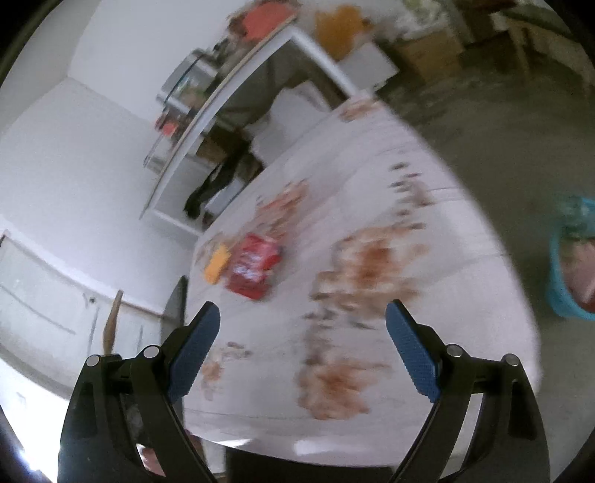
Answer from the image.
As far as I can tell, the point at (462, 281) is 14.9 cm from the camera.
From the camera's viewpoint, the closer of the point at (210, 68) and the point at (366, 189) is the point at (366, 189).
Between the point at (449, 153) and the point at (291, 246), the one that lies farther from the camera is the point at (449, 153).
Looking through the camera, the point at (221, 406) is about 27.6 cm away.
As far as I can tell, the point at (299, 255) is 30.7 cm from the camera.
